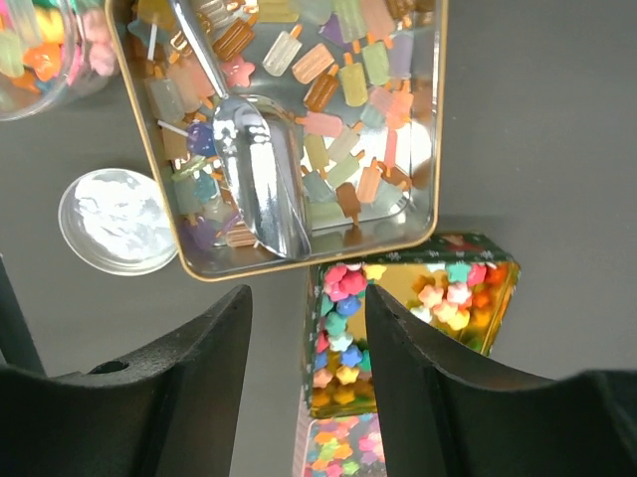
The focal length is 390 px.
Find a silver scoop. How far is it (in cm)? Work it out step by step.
Pixel: (255, 144)
Edge pixels: (213, 136), (284, 114)
Apparent size = sqrt((284 - 213)^2 + (136 - 114)^2) = 74 px
Real size: about 4.9 cm
Distance = focal length * real size / apparent size = 390 * 4.9 / 74 = 25.8 cm
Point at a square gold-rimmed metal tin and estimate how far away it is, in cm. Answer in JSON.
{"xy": [408, 224], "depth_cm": 31.1}
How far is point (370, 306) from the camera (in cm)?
13.8
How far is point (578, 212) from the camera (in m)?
0.37
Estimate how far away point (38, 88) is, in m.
0.23
